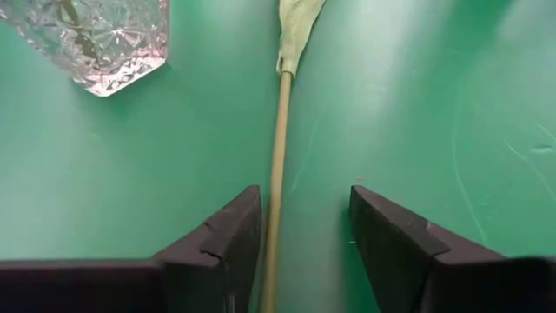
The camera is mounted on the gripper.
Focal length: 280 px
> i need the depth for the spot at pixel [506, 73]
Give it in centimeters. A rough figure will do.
Roughly 13 centimeters.
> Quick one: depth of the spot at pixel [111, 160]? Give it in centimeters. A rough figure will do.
Roughly 10 centimeters.
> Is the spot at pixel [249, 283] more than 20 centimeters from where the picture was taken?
No.
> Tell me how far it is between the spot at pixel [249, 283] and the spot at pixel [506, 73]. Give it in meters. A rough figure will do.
Roughly 0.15 meters.
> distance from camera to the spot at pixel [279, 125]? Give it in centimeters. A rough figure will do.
Roughly 11 centimeters.
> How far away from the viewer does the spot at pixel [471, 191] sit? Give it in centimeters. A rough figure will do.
Roughly 10 centimeters.
